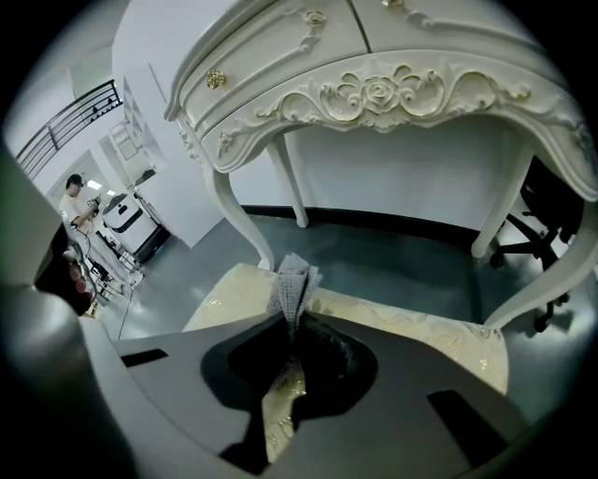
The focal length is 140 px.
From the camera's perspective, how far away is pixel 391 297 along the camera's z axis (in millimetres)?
485

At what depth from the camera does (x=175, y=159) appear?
3.078ft

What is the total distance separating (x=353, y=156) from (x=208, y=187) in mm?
562

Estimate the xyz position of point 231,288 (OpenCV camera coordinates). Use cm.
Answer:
(-8.1, 5.7, 16.1)

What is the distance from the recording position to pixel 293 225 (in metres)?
0.960

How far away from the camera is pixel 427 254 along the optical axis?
512 mm

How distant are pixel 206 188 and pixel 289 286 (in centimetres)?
45.9

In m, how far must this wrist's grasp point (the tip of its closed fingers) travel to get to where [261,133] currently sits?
0.249

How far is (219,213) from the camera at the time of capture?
4.635 ft

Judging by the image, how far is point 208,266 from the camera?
99.0 cm

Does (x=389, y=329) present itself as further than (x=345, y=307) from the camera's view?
No

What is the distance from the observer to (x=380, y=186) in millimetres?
544

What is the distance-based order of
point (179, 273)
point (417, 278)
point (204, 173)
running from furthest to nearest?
point (179, 273)
point (417, 278)
point (204, 173)

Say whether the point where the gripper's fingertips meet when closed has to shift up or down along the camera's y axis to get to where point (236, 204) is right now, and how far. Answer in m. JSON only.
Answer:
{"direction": "up", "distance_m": 0.185}

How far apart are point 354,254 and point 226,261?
84.7 centimetres

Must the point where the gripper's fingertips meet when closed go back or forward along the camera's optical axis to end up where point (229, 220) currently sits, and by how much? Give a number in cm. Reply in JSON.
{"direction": "forward", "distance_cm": 38.2}

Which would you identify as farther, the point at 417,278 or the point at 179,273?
the point at 179,273

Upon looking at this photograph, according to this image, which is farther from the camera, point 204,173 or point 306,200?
point 306,200

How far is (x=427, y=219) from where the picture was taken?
50.9 centimetres

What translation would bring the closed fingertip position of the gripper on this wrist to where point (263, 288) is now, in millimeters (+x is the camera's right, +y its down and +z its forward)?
(-30, -3, 40)

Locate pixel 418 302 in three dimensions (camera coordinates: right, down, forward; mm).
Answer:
(463, 231, 416)

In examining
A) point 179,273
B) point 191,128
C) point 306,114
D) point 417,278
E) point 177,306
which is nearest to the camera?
point 306,114

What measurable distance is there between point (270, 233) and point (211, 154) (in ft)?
2.432

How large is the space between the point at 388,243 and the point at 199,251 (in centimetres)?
147.4

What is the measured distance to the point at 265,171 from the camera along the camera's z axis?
2.707ft

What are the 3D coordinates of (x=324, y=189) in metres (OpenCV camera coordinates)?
(0.148, -0.279, 0.716)

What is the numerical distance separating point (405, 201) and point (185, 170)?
1.689 meters
